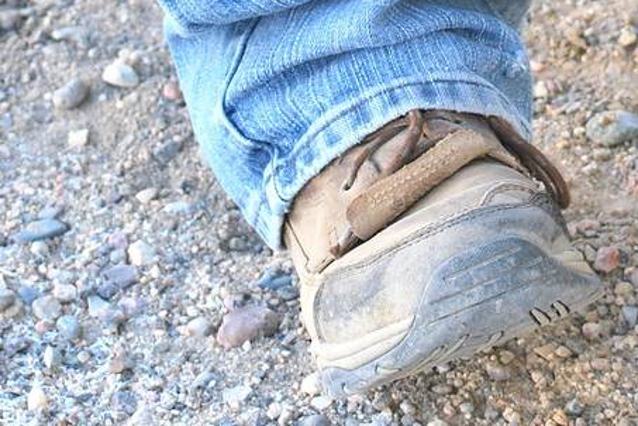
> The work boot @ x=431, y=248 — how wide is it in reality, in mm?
117
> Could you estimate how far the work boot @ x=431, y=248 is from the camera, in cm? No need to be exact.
142
